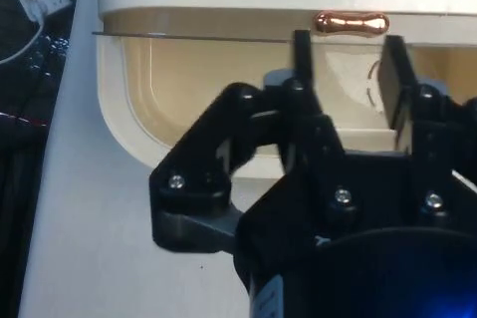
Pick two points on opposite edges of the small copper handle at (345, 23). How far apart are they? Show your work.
Real size ≈ 4.4 cm
Opposite edges: (313, 22), (388, 26)
Size in pixels = √((388 − 313)² + (26 − 22)²) = 75 px
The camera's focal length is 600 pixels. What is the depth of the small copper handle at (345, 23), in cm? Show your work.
Distance = focal length × real size / size in pixels = 600 × 4.4 / 75 = 35.2 cm
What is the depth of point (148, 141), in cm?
48.4
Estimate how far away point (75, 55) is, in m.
0.62
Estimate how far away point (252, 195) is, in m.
0.63
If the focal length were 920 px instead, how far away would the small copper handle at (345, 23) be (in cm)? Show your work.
Distance = focal length × real size / size in pixels = 920 × 4.4 / 75 = 54.0 cm
